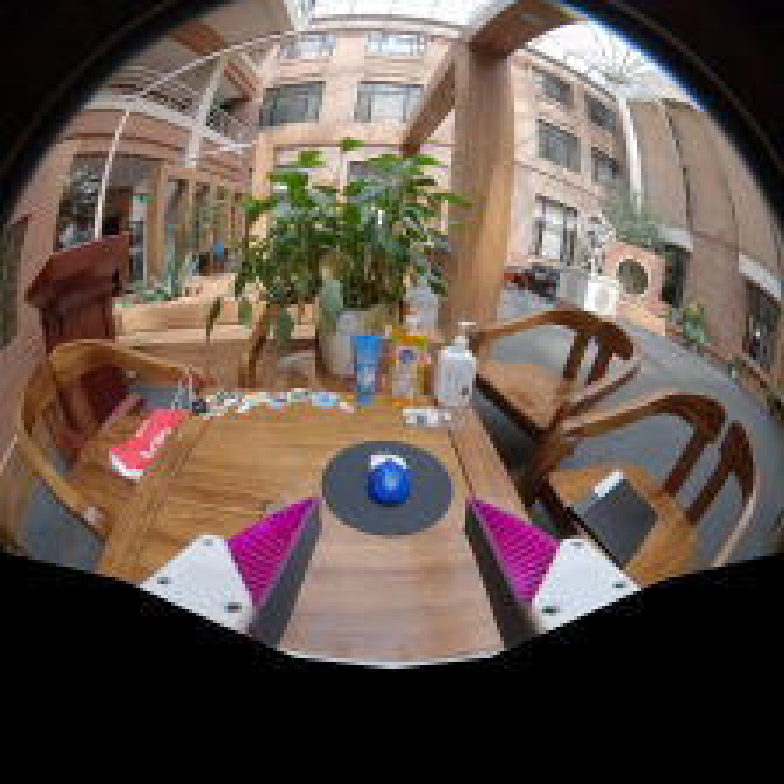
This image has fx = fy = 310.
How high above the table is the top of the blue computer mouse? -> 4.5 centimeters
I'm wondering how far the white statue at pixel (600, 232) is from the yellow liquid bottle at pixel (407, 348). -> 622.6 centimeters
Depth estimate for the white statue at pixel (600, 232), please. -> 430.2 centimeters
